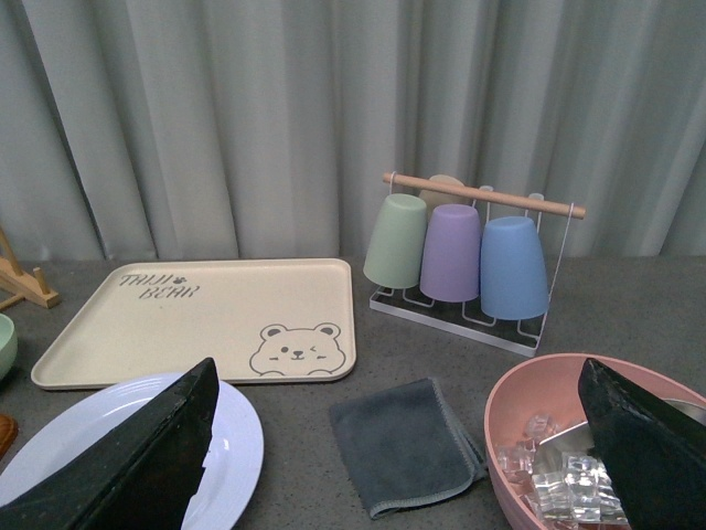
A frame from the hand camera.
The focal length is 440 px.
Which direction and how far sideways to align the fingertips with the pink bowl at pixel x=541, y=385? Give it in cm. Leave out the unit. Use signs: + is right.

16

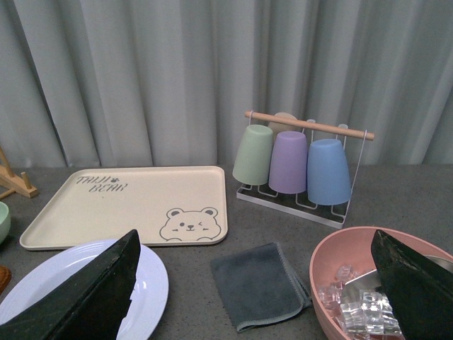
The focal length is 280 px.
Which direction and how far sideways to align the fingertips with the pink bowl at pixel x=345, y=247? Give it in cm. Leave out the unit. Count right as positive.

16

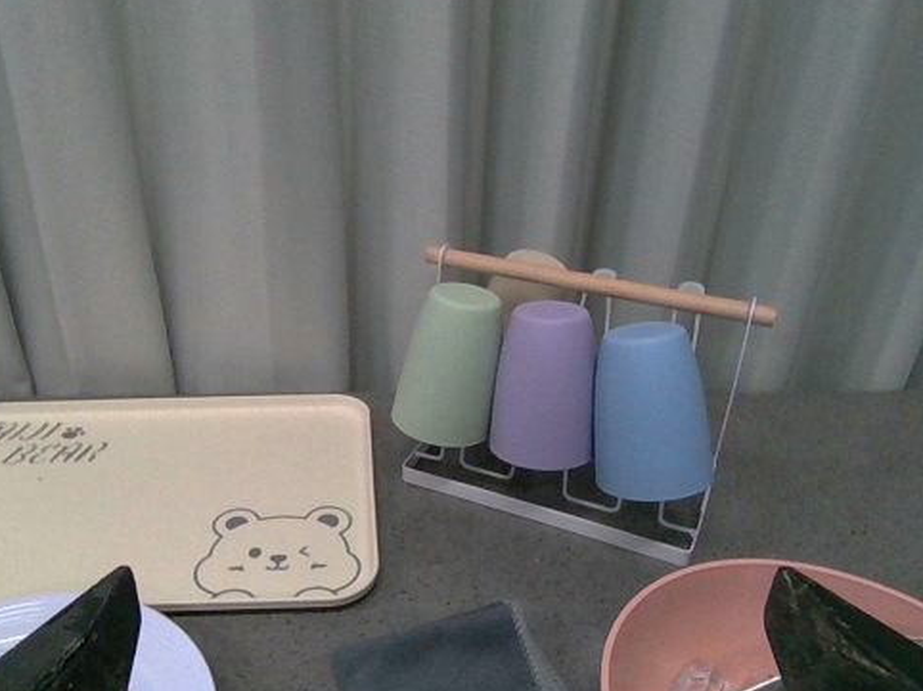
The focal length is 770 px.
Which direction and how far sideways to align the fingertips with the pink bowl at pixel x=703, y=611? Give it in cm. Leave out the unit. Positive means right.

17

